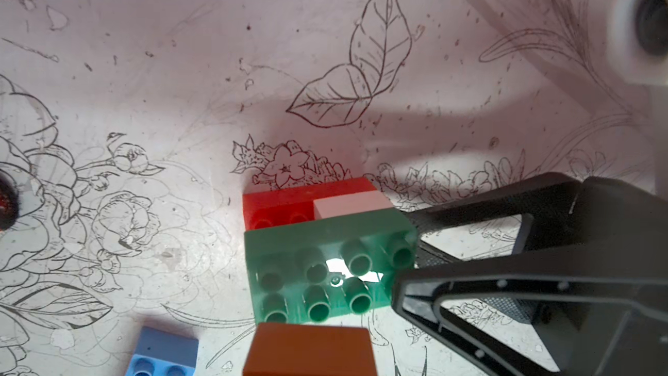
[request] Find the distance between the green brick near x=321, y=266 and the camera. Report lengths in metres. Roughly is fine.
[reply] ~0.12m
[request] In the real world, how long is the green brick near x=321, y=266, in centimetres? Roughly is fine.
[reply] ~6cm
